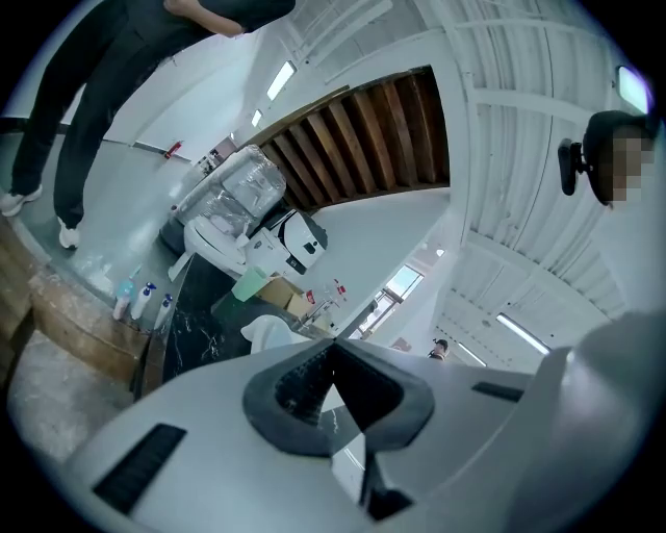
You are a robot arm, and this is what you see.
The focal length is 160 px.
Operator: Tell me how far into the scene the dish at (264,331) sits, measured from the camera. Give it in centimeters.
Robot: 28.3 centimeters.
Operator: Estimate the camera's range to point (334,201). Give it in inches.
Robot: 88.1 inches.
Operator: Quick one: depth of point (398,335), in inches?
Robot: 72.0 inches.
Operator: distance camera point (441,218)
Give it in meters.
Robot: 1.484 meters.
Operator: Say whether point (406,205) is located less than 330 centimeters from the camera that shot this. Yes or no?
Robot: Yes.
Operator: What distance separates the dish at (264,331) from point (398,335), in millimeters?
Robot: 1987 millimeters.
